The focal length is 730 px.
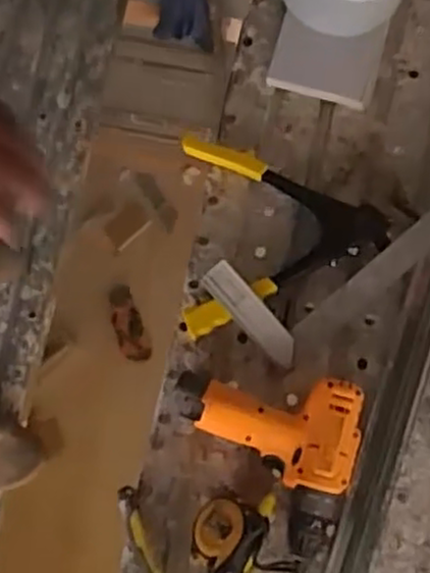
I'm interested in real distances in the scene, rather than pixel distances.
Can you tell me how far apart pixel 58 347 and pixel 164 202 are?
0.640 meters

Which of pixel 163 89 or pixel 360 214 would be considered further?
pixel 163 89

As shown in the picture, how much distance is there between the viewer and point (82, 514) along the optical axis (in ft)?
8.070

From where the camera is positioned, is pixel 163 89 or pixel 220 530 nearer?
pixel 220 530

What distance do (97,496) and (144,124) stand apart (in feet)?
4.066

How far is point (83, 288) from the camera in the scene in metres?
2.701

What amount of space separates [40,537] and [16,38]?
1.652 m

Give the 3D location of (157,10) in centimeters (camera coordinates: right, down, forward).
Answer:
(-13.4, -64.6, 176.0)

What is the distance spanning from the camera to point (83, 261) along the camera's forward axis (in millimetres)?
2727

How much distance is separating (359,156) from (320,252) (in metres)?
0.127

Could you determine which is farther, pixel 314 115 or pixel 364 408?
pixel 314 115

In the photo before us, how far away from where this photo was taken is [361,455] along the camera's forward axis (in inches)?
30.08

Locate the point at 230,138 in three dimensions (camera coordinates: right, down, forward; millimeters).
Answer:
(20, -181, 906)

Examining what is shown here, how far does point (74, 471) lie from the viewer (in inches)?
99.27

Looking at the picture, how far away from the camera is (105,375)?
2537 mm

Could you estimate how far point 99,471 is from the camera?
2519 millimetres

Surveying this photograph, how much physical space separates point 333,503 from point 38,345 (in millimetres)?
730

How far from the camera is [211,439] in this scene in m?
0.794

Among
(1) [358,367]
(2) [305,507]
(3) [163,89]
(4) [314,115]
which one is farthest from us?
(3) [163,89]

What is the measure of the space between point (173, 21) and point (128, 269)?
1.161m

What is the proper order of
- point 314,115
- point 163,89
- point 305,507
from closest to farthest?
point 305,507 → point 314,115 → point 163,89

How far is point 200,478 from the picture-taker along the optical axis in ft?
2.586

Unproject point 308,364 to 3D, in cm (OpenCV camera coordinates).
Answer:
(10.3, 8.6, 80.2)
